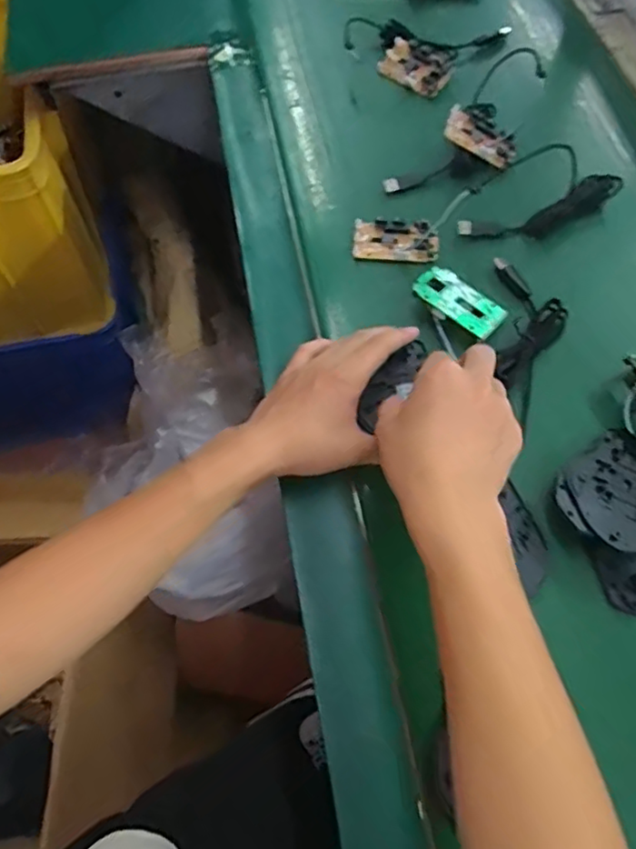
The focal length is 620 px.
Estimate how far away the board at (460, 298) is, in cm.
54.9
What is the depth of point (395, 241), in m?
0.591
